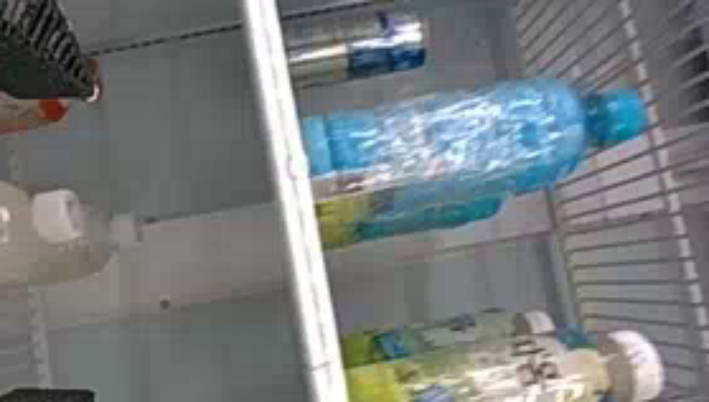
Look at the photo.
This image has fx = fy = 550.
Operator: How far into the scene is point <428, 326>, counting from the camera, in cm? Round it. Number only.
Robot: 43
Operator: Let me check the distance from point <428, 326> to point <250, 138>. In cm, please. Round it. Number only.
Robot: 29
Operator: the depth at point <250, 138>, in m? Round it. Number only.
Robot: 0.60
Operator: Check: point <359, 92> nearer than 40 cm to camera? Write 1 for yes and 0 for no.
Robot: 0
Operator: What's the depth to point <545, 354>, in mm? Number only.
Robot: 308
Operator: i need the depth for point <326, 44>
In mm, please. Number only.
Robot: 468
